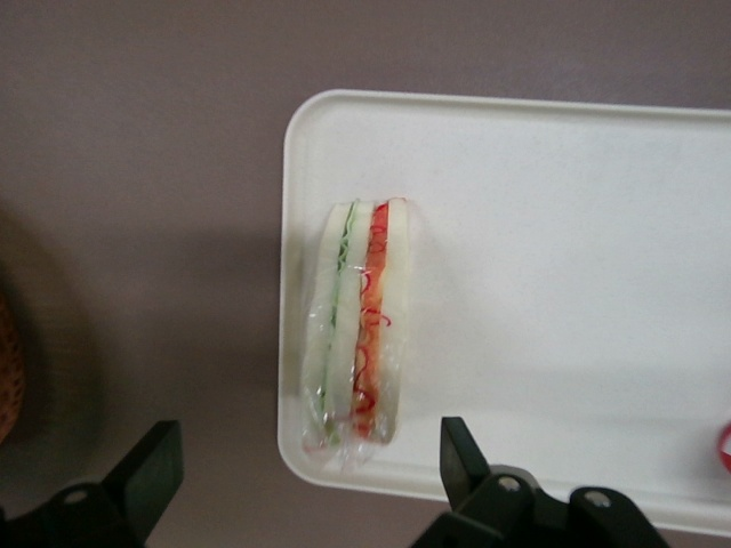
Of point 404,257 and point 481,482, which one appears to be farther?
point 404,257

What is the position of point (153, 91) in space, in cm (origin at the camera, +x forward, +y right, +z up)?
(28.5, -14.0, 12.2)

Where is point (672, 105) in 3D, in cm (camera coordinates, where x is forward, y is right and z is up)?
(25.3, 17.4, 10.0)

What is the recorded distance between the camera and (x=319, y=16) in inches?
10.44

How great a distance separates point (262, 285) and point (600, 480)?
0.269 meters

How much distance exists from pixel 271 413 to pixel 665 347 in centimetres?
27.0

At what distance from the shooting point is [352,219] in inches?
10.96

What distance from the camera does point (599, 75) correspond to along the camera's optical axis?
0.835ft

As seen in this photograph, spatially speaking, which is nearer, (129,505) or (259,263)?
(129,505)

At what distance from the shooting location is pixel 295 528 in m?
0.343

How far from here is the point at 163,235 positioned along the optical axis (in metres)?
0.305

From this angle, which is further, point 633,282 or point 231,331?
point 231,331

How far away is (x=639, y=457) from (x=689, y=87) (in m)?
0.234

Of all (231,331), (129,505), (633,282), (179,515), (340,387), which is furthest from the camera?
(179,515)

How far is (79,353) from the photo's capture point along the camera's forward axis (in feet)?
1.083

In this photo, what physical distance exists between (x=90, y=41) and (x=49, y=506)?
29.5 centimetres

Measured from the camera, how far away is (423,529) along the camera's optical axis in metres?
0.330

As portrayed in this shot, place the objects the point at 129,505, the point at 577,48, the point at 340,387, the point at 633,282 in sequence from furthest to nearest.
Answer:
the point at 633,282 > the point at 577,48 > the point at 340,387 > the point at 129,505

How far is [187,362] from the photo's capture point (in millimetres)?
324

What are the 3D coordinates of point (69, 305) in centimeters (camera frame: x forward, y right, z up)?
(32.3, -22.0, -1.9)

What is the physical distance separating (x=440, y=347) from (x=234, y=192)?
172 mm

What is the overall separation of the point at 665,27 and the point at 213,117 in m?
0.271

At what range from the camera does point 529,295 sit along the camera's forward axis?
283 mm
